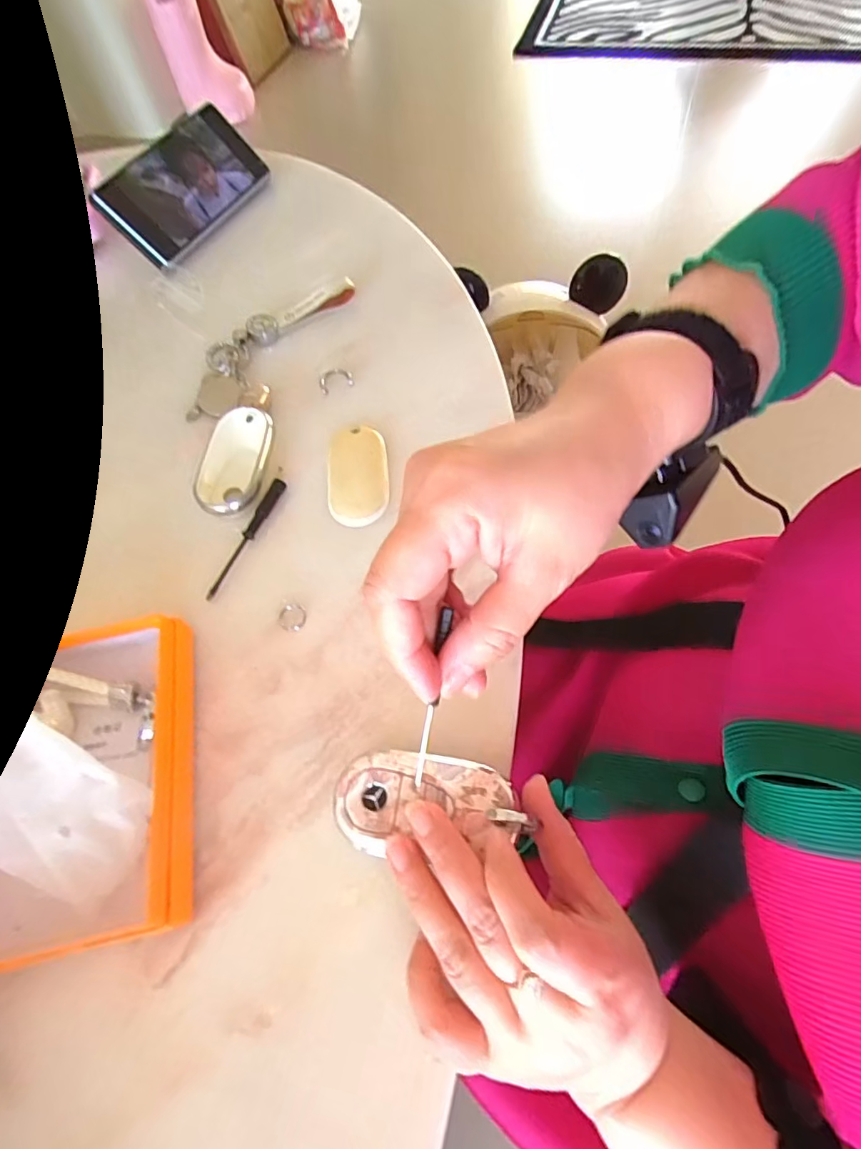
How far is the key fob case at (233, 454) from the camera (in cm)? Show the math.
Edges: (252, 406), (217, 514)
Real span across the line of sight ~ 7.6 cm
Span in the image = sqrt((252 - 217)**2 + (514 - 406)**2) = 114 px
Focal length ~ 520 px
Depth = focal length * real span / span in the image = 520 * 7.6 / 114 = 34.7 cm
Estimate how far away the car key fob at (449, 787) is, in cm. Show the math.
Edges: (333, 812), (513, 791)
Real span across the line of sight ~ 8.1 cm
Span in the image = sqrt((513 - 333)**2 + (812 - 791)**2) = 181 px
Depth = focal length * real span / span in the image = 520 * 8.1 / 181 = 23.3 cm
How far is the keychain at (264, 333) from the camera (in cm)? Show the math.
Edges: (186, 418), (353, 283)
Real span across the line of sight ~ 16.6 cm
Span in the image = sqrt((353 - 186)**2 + (418 - 283)**2) = 215 px
Depth = focal length * real span / span in the image = 520 * 16.6 / 215 = 40.1 cm
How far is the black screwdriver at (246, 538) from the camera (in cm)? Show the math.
Edges: (283, 479), (207, 600)
Real span across the line of sight ~ 8.8 cm
Span in the image = sqrt((283 - 207)**2 + (600 - 479)**2) = 143 px
Depth = focal length * real span / span in the image = 520 * 8.8 / 143 = 32.0 cm
